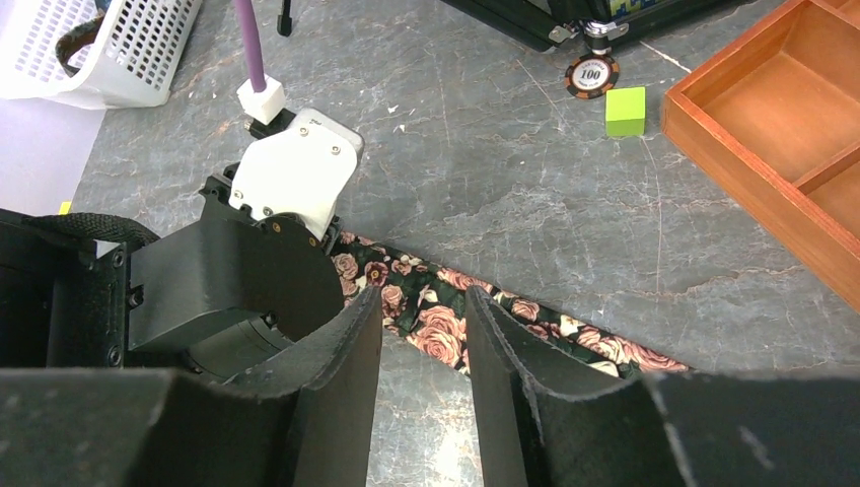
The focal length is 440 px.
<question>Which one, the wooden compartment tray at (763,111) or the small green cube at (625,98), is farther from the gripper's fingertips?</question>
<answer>wooden compartment tray</answer>
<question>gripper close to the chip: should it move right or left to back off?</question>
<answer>left</answer>
